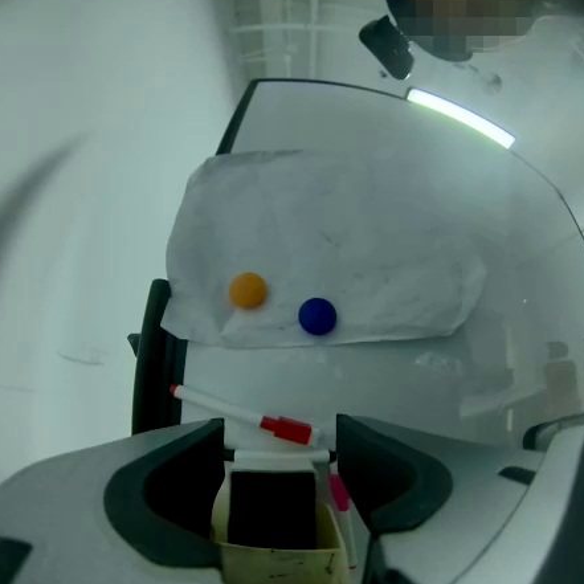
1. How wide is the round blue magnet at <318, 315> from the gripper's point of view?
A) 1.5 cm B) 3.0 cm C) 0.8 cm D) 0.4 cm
B
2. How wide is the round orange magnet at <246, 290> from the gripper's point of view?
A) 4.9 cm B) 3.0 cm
B
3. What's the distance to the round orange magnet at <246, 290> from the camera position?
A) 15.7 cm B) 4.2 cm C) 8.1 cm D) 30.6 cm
A
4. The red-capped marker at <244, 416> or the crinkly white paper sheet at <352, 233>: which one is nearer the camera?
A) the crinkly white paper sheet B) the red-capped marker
B
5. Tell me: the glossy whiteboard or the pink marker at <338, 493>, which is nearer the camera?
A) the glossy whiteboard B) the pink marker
B
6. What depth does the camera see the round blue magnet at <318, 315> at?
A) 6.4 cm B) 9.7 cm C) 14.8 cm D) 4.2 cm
C
